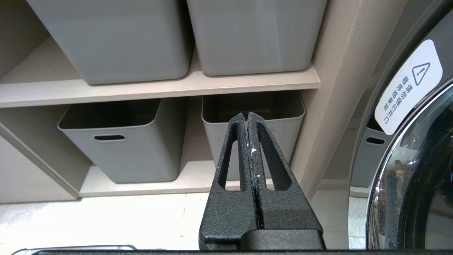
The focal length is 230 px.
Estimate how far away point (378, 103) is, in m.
0.27
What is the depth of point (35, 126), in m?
0.61
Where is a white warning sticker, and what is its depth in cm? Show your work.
Pixel: (408, 86)
Edges: (377, 122), (438, 54)
Span in pixels = sqrt((438 - 377)^2 + (122 - 54)^2) = 91 px
Real span: about 9.1 cm
Depth = focal length * real span / span in pixels = 230 * 9.1 / 91 = 23.0 cm
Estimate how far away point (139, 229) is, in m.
0.72
